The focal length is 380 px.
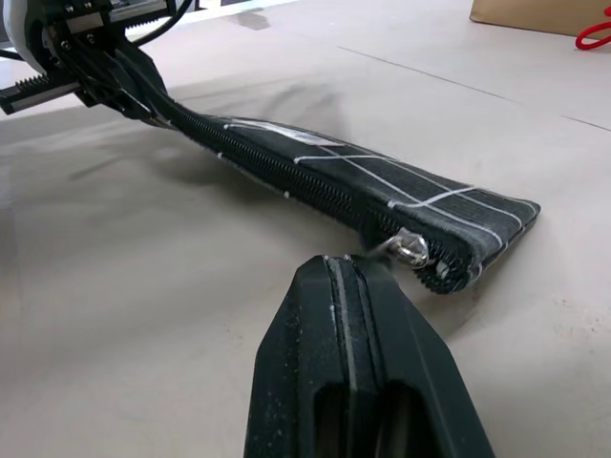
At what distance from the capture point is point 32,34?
205 mm

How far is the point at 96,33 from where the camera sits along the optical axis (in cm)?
21.7

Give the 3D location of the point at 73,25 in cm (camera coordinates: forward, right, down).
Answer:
(20.9, -12.3, -11.0)

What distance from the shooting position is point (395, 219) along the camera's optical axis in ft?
0.348

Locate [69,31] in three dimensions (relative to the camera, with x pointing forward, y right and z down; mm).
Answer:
(209, -126, -107)

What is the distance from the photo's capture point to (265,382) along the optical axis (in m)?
0.058

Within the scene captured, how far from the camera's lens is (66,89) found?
0.223 meters

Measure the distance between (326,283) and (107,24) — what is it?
22.4 cm

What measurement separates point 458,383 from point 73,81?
249 mm

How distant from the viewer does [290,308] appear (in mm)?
70

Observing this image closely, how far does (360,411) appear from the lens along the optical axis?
0.057 metres

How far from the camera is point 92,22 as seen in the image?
0.213 m

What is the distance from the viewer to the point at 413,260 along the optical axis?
0.098 m

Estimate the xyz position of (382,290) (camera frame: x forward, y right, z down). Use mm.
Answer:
(72, 16, 12)
